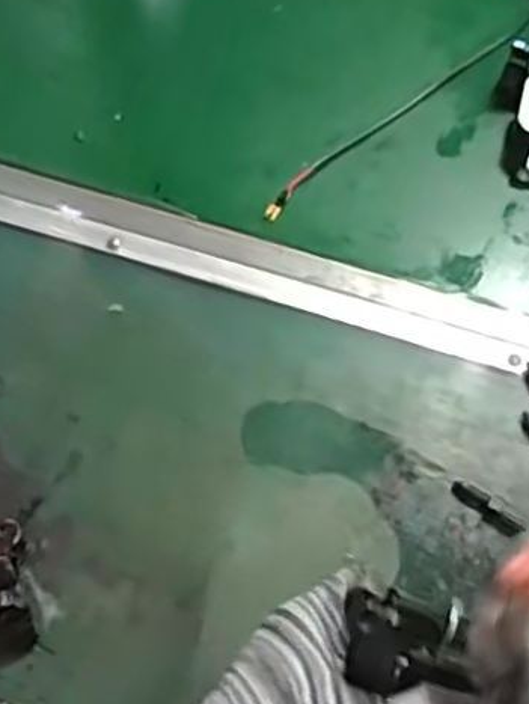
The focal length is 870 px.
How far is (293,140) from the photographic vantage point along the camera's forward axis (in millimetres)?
582

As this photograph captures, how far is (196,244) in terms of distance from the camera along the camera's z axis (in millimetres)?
564

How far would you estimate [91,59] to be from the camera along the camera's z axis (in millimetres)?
644

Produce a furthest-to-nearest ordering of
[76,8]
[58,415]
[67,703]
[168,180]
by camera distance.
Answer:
[76,8], [168,180], [58,415], [67,703]

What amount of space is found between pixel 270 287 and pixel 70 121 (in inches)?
7.57

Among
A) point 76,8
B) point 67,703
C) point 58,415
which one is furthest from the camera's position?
point 76,8

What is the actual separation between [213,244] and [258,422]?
12.3cm

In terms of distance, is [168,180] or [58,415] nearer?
[58,415]

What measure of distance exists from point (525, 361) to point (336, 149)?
189 mm

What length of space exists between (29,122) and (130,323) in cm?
17.8

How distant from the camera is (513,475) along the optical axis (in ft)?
1.60

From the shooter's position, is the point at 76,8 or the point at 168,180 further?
the point at 76,8

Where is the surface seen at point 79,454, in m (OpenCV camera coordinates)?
(-0.108, 0.061, 0.519)

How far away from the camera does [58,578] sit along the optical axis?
49.5cm

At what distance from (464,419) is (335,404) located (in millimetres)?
77

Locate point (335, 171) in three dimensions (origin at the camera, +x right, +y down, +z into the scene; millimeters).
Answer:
(47, -117, 574)

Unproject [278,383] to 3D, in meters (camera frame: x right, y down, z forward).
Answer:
(0.009, 0.020, 0.519)

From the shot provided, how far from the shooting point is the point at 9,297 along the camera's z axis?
558 mm

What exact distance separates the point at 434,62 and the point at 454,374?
22.7 cm

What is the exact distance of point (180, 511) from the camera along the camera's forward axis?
1.639 feet

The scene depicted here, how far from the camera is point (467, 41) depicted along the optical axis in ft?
1.96

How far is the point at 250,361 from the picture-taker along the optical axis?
0.53 meters
